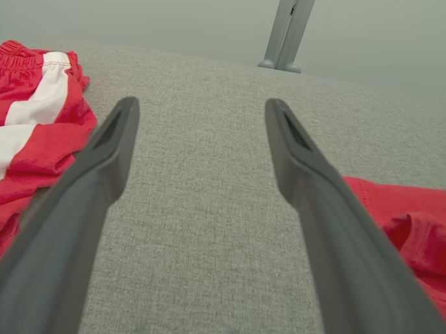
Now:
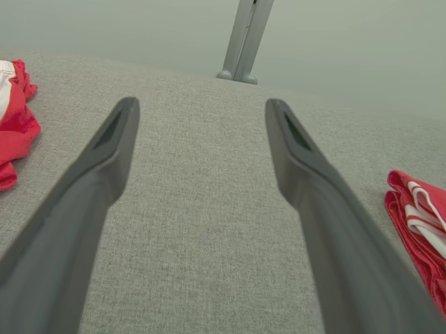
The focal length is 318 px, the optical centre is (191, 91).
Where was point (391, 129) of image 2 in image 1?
out of view
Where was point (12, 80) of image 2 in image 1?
[67, 71]
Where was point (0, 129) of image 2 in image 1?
[59, 121]
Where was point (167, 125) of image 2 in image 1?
[221, 117]
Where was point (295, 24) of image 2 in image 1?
[343, 9]
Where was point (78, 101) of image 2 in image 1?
[129, 92]
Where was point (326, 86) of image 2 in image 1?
[375, 75]
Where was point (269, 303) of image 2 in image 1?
hidden
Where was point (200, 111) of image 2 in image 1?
[253, 102]
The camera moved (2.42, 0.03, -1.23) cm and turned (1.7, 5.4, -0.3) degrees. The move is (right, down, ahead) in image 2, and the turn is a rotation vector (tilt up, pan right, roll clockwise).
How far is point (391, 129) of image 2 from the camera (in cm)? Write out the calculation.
In image 1: out of view, so can't triangulate
Estimated depth ≈ 41.7 cm
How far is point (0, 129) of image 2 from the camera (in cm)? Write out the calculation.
In image 1: (59, 121)
Lens distortion: small
With the camera's turn undone = (59, 121) rotated by (-1.7, -5.4, 0.3) degrees = (22, 131)
Disparity in x = 22 - 0 = 22 px
Pixels from centre = 22 - 191 = -169 px
Depth = (focal length * move right - pixels from centre * move ahead) / disparity = (318 * 2.42 - (-169) * (-1.23)) / 22 = (769.56 - 207.87) / 22 = 561.69 / 22 = 25.5 cm
